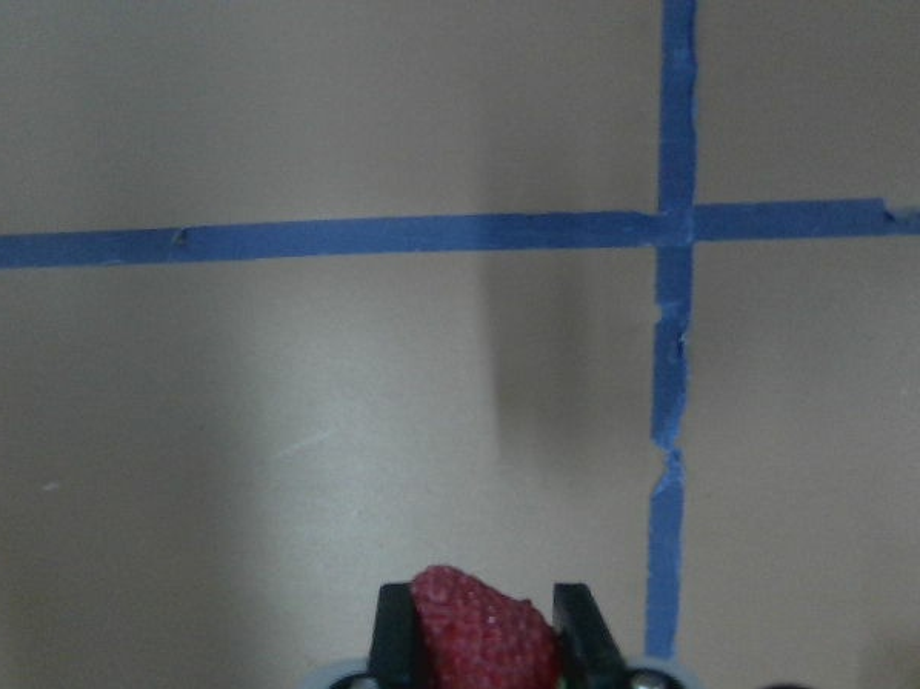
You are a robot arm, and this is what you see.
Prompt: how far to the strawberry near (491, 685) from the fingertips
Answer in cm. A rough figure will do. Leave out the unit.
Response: 3

